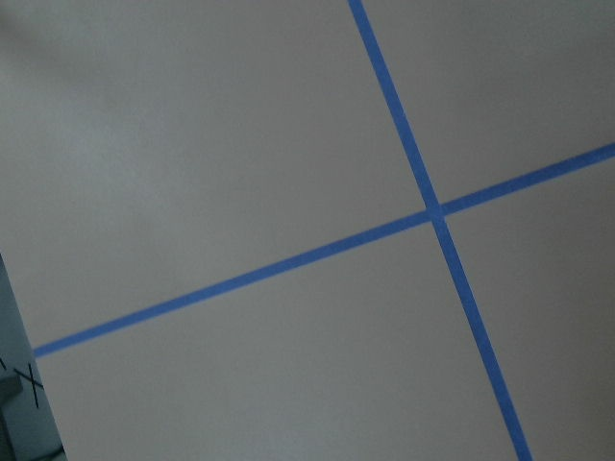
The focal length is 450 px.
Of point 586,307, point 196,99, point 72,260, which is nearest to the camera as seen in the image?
point 586,307

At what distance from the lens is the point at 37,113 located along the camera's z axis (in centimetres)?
42.2

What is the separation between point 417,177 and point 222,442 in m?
0.284

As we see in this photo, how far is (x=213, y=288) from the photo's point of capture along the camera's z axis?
391 millimetres

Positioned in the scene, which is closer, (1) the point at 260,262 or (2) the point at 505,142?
(2) the point at 505,142

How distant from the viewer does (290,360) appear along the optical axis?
0.380 m

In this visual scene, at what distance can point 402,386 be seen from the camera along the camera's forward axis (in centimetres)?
36.1

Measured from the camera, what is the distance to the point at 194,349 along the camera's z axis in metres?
0.398

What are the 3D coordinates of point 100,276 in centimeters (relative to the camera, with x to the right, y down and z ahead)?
(-19.2, 4.0, 41.4)

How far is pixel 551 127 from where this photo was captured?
331 millimetres

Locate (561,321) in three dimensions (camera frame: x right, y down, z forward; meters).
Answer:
(0.190, 0.066, 0.335)

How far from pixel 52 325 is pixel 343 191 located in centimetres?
30.6

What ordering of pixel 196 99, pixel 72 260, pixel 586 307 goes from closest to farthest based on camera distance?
pixel 586 307, pixel 196 99, pixel 72 260

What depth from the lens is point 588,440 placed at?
334mm

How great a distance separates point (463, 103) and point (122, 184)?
0.985 feet

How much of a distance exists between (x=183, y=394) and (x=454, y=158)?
12.13 inches

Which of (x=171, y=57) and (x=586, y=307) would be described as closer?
(x=586, y=307)

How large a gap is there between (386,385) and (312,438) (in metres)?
0.079

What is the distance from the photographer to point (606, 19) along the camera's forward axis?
1.051ft

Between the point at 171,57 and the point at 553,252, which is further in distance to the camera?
the point at 171,57

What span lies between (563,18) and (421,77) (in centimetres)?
10.8

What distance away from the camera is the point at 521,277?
339mm

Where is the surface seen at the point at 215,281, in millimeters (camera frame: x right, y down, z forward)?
(-81, 43, 392)
